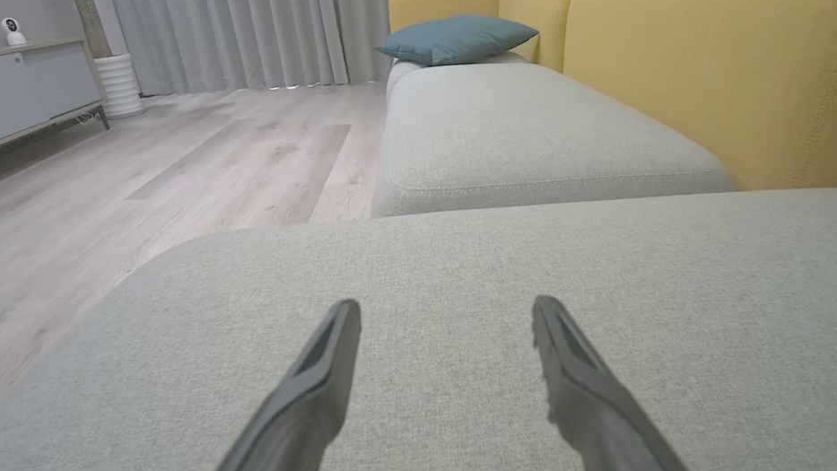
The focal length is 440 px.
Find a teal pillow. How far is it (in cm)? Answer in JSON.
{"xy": [462, 39], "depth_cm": 157.3}
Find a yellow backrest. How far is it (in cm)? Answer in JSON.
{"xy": [813, 46], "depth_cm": 55.7}
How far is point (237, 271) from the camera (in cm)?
38.6
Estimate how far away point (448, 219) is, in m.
0.46
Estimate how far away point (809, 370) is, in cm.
24.3
